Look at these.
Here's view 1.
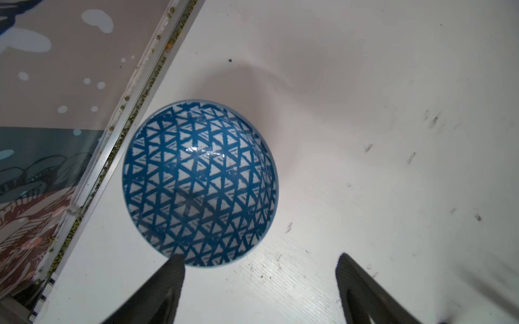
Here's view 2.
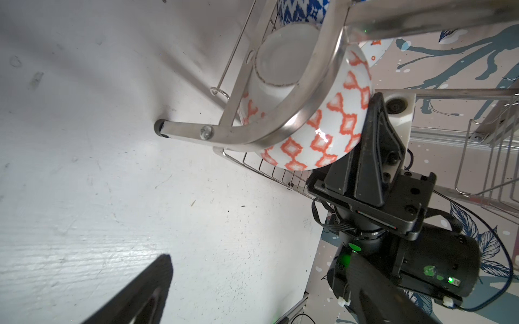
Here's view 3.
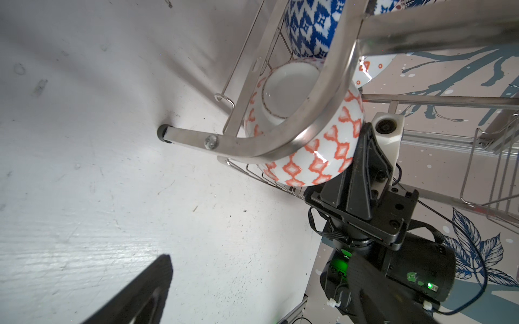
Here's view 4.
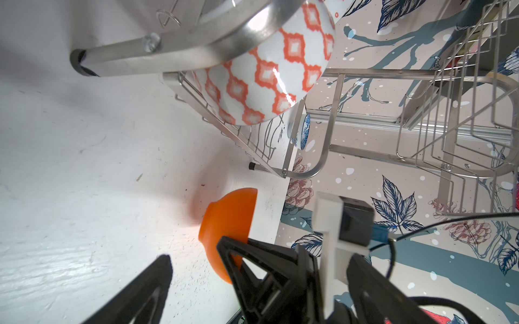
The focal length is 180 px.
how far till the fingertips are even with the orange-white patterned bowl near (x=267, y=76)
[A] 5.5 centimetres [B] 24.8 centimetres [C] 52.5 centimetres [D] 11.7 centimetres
[A] 5.5 centimetres
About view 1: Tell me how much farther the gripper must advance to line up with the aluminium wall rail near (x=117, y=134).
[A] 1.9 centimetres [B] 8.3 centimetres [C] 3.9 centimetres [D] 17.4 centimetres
[D] 17.4 centimetres
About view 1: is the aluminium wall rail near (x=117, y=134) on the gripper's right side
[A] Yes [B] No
[B] No
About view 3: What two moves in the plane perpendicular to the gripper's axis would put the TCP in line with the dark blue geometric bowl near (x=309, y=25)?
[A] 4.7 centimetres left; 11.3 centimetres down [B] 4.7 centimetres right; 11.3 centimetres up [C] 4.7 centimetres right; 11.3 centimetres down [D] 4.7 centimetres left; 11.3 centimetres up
[B] 4.7 centimetres right; 11.3 centimetres up
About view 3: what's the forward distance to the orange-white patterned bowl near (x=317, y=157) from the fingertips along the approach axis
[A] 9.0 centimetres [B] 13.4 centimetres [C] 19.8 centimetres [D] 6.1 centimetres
[D] 6.1 centimetres
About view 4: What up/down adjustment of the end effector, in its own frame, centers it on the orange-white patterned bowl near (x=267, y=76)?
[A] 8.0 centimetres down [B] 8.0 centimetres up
[B] 8.0 centimetres up
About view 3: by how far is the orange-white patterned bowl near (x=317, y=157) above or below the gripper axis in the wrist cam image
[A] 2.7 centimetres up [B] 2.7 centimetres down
[A] 2.7 centimetres up
